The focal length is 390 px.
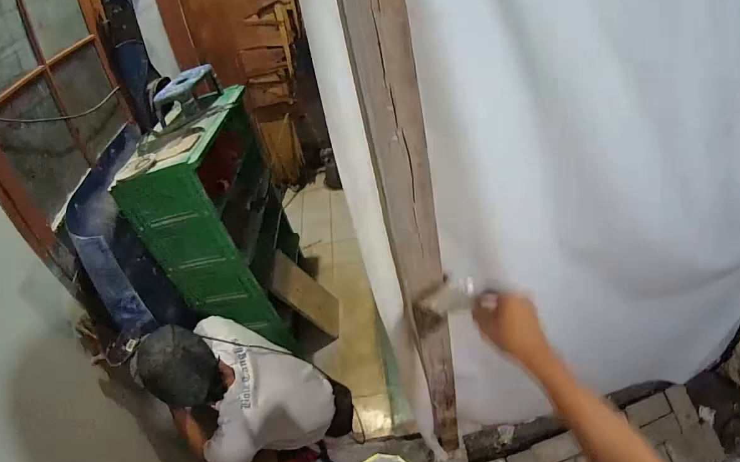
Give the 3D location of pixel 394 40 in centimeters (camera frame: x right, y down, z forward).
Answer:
(2.0, -19.2, 35.4)

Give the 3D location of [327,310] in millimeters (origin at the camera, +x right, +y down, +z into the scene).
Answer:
(-211, 381, 1834)

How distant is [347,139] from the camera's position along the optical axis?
426 millimetres

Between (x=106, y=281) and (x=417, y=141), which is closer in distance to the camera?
(x=417, y=141)

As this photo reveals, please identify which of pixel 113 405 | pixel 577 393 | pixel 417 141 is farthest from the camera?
pixel 113 405

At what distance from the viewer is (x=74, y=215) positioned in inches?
36.18

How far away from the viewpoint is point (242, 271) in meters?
1.384

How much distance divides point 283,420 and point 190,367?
1.101 feet

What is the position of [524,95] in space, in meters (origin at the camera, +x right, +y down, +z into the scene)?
(0.210, -0.193, 0.484)

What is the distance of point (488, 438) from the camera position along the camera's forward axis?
1.295m

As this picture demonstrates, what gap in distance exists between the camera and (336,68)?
37.8cm

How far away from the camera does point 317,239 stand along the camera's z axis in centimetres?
232.0

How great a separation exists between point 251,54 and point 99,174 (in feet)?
4.645

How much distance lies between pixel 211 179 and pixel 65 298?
632mm

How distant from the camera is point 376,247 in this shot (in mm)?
530

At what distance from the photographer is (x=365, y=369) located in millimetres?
1627

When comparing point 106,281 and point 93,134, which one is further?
point 93,134

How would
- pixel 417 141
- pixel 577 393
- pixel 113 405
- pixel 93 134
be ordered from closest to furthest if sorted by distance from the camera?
pixel 577 393 < pixel 417 141 < pixel 113 405 < pixel 93 134

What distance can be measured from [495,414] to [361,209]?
1.225 meters

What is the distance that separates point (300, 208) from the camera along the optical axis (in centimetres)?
259.3

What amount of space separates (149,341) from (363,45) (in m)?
0.723

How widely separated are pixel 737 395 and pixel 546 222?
1621 millimetres
